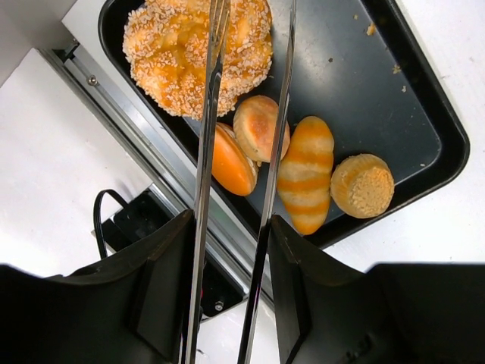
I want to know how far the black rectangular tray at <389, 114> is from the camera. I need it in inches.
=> About 11.9 inches.
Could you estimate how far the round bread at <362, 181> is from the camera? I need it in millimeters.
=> The camera is 289 millimeters from the round bread at <362, 181>.
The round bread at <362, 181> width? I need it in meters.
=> 0.062 meters
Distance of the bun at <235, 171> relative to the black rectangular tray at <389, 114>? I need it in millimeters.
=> approx 168 millimeters
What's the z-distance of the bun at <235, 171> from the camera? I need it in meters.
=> 0.299 meters, roughly.
